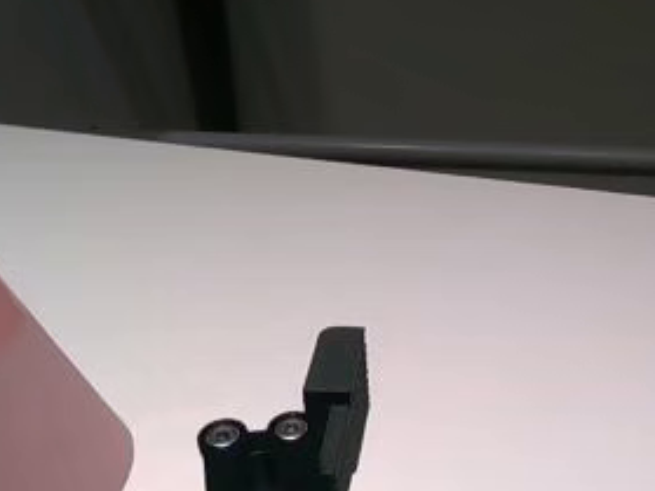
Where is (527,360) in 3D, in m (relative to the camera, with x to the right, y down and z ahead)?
(0.075, 0.043, 0.343)

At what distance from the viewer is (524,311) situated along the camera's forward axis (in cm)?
37.1

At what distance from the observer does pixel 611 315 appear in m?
0.36

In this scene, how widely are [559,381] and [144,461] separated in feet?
0.48

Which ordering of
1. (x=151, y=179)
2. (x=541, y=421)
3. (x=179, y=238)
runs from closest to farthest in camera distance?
(x=541, y=421), (x=179, y=238), (x=151, y=179)

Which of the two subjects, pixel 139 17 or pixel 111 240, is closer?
pixel 111 240

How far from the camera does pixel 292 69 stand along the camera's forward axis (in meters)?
1.00

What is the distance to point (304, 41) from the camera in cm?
98.0

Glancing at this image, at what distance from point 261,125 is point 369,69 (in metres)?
0.15

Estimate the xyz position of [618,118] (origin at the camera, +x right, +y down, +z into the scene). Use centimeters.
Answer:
(29.9, -13.2, 92.1)

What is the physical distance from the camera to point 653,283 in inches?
14.85

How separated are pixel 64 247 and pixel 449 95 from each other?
1.916ft

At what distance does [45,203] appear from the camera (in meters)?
0.49

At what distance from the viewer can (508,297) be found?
38.1 centimetres

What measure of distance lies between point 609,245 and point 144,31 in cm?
66.7

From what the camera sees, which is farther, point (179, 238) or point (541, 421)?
point (179, 238)

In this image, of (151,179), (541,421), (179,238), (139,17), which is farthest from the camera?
(139,17)

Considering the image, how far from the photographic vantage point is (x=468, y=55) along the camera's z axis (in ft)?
3.06

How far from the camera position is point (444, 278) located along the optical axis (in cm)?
39.9

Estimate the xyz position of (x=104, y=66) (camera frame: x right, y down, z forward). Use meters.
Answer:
(-0.199, -0.163, 0.892)

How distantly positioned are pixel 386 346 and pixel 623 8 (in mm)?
623

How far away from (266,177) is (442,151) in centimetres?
31.3

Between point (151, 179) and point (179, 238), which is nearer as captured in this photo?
point (179, 238)
